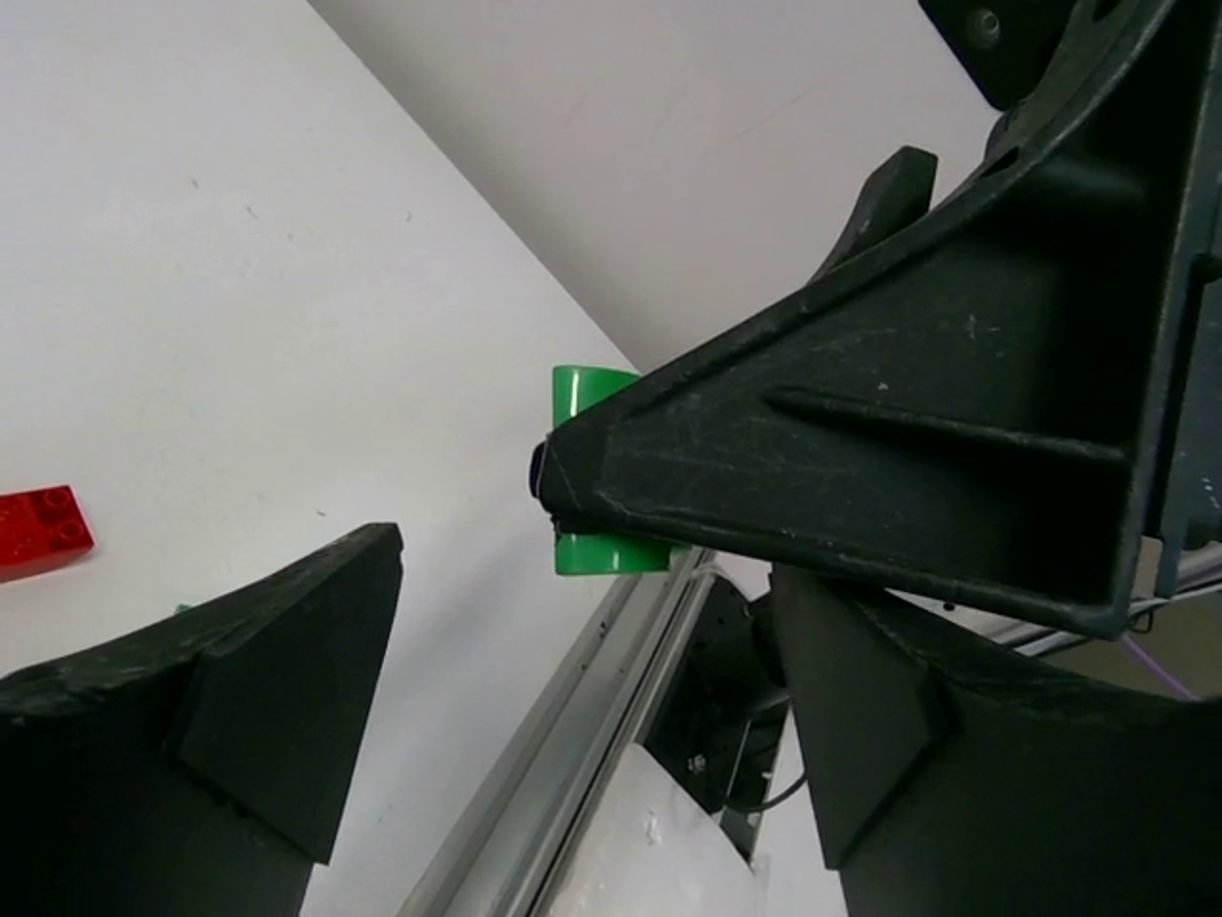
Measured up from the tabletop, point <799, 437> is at 0.321 metres.
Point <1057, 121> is 0.369 metres above the tabletop.
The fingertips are 0.266 metres off the tabletop.
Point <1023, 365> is 0.348 metres above the tabletop.
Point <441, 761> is 0.000 metres above the tabletop.
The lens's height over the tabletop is 0.362 metres.
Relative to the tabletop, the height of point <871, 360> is 0.334 metres.
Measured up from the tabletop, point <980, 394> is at 0.342 metres.
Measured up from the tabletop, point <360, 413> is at 0.000 metres.
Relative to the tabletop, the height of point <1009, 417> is 0.342 metres.
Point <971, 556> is 0.328 metres above the tabletop.
